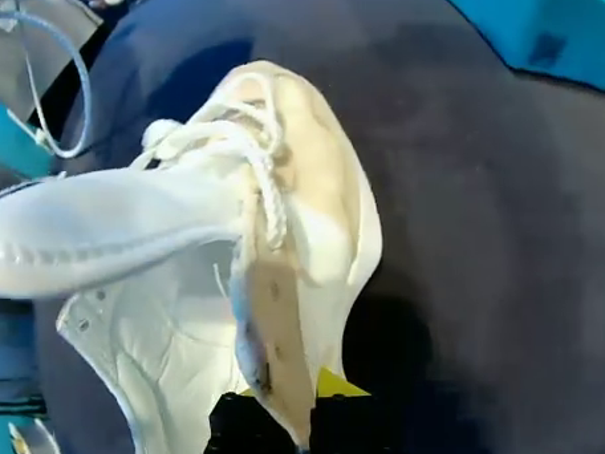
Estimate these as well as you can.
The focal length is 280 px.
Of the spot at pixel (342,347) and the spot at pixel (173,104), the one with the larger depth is the spot at pixel (173,104).
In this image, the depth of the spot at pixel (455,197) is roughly 17.3 cm.
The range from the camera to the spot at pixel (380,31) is 23.8 cm.
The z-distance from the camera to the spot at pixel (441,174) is 18.0 cm.
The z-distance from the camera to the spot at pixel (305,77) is 23.3 cm.
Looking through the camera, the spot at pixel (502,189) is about 16.7 cm away.
